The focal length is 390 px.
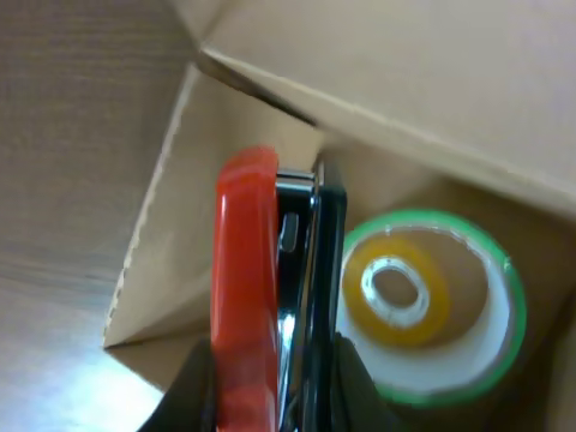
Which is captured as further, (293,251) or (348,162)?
(348,162)

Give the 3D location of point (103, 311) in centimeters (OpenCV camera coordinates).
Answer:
(-14.4, 7.4, 29.8)

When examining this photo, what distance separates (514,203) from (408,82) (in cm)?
11.5

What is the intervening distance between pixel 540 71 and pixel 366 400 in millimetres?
118

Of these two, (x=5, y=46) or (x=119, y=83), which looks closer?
(x=119, y=83)

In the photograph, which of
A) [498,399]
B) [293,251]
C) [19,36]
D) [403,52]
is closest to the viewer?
[293,251]

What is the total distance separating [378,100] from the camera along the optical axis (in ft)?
0.429

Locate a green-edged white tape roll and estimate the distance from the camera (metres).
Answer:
(483,359), 0.179 metres

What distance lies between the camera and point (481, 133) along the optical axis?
0.405 feet

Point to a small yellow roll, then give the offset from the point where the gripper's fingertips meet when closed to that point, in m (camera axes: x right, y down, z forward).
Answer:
(397, 288), offset (0.068, 0.008, 0.135)

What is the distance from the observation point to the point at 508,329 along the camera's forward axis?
0.168 metres

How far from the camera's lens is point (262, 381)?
2.86 inches

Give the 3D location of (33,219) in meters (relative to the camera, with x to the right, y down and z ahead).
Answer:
(-0.211, 0.002, 0.313)

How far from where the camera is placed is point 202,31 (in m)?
0.143

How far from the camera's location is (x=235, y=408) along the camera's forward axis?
0.236ft

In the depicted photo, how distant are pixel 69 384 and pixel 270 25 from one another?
326 mm

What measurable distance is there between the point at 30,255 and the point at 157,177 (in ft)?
0.771

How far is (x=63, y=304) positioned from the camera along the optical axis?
1.020 ft

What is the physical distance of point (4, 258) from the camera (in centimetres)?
32.8
